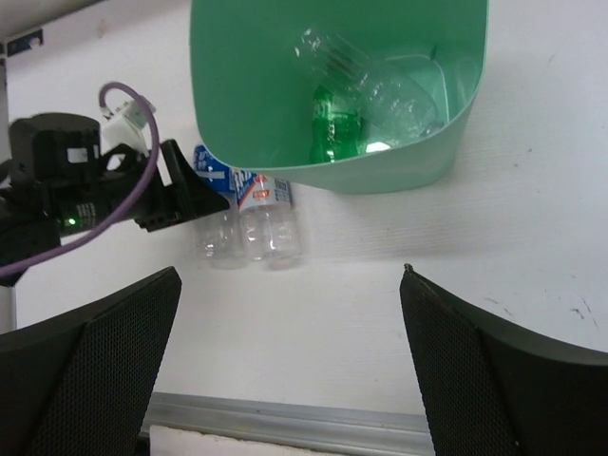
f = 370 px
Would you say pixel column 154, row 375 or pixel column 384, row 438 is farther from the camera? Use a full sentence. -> Comparing pixel column 154, row 375 with pixel column 384, row 438, the object at greater depth is pixel column 384, row 438.
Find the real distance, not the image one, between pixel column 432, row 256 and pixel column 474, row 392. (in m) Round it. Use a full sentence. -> The distance separating pixel column 432, row 256 and pixel column 474, row 392 is roughly 0.40 m.
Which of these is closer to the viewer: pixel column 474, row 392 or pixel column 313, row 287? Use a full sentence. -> Of the two, pixel column 474, row 392 and pixel column 313, row 287, the one nearest the camera is pixel column 474, row 392.
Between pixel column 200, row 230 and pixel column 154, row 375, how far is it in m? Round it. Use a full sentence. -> The straight-line distance between pixel column 154, row 375 and pixel column 200, row 230 is 0.47 m.
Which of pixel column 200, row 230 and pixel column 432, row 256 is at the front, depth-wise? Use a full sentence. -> Of pixel column 200, row 230 and pixel column 432, row 256, nearest the camera position is pixel column 432, row 256.
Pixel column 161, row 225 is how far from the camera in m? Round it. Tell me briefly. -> The depth of pixel column 161, row 225 is 0.46 m.
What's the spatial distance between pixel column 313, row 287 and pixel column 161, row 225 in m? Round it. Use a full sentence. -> The real-world distance between pixel column 313, row 287 and pixel column 161, row 225 is approximately 0.22 m.
